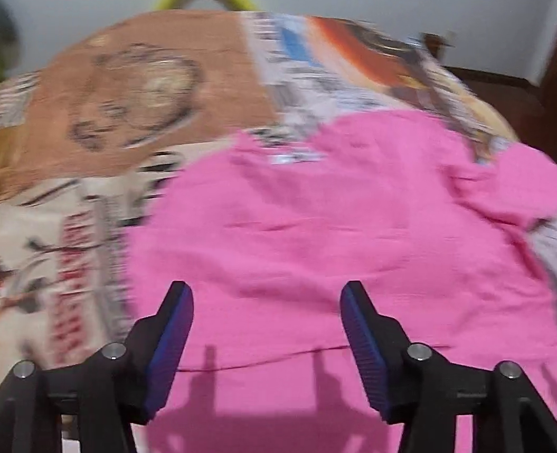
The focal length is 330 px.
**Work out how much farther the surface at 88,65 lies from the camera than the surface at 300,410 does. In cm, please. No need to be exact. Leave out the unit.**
28

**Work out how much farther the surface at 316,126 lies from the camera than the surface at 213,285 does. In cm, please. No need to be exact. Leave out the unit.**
14

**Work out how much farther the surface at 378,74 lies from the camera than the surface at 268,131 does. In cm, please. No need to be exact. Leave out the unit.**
12

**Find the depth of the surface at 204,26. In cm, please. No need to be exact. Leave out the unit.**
53

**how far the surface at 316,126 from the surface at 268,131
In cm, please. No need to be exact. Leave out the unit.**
6

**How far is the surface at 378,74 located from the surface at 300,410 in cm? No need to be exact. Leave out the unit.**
51

